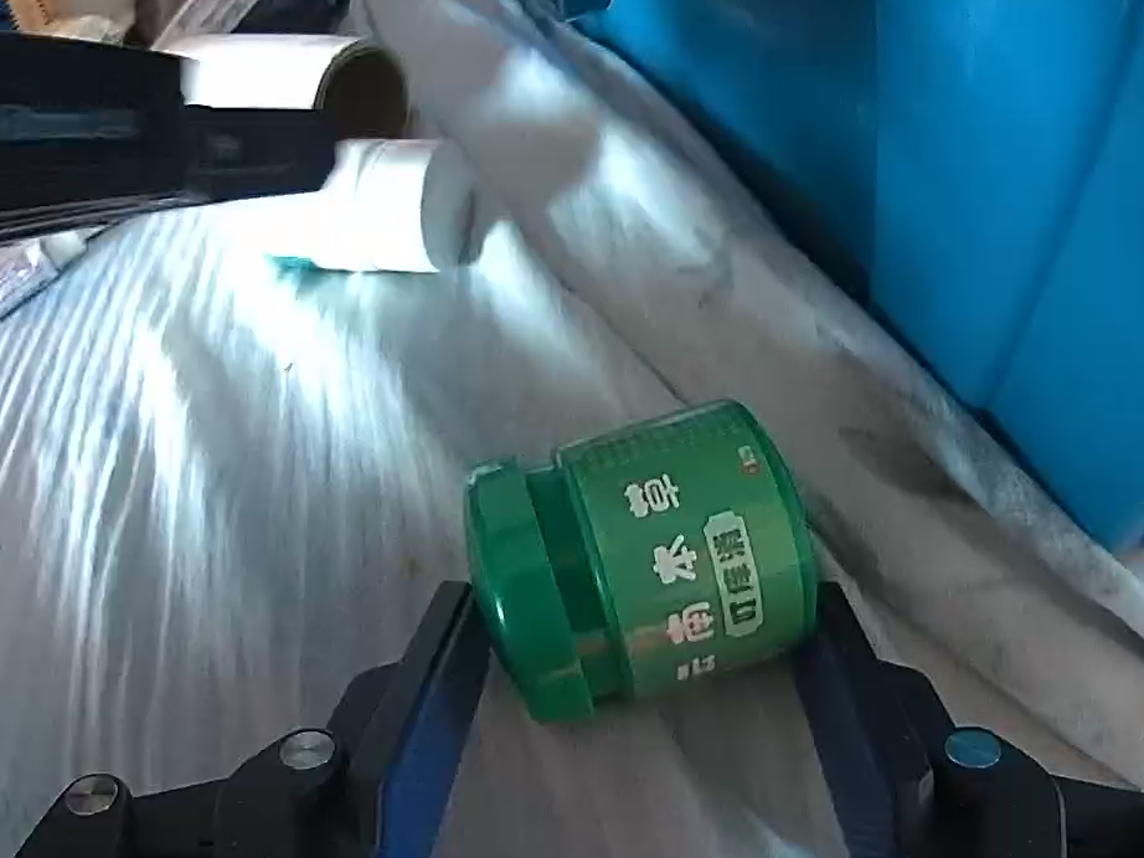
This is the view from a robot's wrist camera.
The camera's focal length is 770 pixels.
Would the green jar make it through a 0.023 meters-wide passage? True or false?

False.

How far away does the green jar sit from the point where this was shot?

Depth: 0.097 meters.

